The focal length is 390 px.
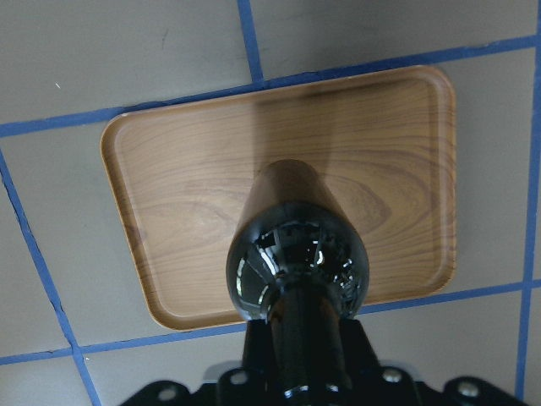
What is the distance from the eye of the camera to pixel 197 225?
0.37 metres

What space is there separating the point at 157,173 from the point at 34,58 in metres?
0.14

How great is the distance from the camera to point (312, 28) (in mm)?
318

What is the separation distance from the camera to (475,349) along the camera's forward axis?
1.416 ft

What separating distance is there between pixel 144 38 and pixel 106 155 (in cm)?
10.5

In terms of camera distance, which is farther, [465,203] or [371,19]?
[465,203]

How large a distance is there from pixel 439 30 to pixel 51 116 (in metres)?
0.34

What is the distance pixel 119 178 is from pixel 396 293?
11.55 inches

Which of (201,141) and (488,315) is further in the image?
(488,315)

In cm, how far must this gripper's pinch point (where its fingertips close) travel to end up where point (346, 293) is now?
3.4

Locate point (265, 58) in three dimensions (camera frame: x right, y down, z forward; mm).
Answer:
(-7, -119, 325)

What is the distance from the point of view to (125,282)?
0.39 metres

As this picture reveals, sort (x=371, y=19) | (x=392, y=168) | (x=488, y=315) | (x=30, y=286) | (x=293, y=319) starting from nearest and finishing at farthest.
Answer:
(x=293, y=319) < (x=371, y=19) < (x=392, y=168) < (x=30, y=286) < (x=488, y=315)

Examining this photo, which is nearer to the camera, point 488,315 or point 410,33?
point 410,33

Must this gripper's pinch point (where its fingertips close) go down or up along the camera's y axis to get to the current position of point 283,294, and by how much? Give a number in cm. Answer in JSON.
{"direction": "up", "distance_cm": 2.1}

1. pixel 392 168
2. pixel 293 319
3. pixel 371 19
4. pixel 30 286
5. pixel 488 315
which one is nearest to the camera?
pixel 293 319

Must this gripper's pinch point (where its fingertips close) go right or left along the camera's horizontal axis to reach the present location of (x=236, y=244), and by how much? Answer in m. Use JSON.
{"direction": "left", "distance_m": 0.031}

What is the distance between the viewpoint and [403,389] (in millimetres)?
108

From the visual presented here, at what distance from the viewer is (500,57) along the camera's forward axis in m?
0.33

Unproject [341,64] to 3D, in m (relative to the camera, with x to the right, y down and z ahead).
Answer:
(0.057, -0.115, 0.328)

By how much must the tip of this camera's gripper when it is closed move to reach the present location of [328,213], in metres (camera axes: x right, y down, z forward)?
(0.015, -0.053, 0.034)

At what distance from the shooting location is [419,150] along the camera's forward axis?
13.89 inches

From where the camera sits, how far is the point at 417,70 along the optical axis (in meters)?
0.33

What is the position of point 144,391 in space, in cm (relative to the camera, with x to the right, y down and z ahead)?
(-3.6, 5.2, 10.8)

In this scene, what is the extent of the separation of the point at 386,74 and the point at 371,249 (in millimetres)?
164

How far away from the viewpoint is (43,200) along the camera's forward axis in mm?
361

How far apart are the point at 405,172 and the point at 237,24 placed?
195 mm
